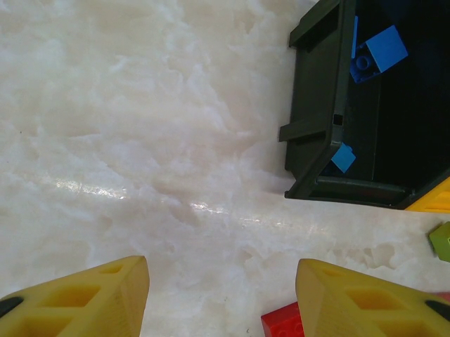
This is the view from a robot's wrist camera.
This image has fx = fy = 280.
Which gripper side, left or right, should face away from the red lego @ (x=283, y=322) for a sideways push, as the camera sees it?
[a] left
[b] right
a

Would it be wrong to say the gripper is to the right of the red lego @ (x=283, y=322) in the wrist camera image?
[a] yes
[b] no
a

